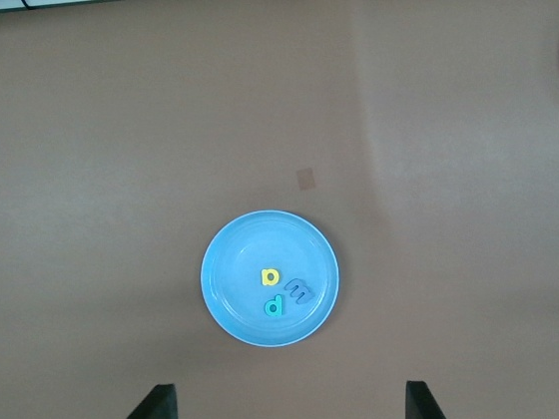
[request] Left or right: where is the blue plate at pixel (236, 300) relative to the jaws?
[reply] left
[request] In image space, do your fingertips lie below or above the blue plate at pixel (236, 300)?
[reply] below
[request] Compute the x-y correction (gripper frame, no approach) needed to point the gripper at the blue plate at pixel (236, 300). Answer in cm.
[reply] 11.1 centimeters left / 5.8 centimeters down
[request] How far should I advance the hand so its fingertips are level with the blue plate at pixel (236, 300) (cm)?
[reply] about 40.5 centimeters
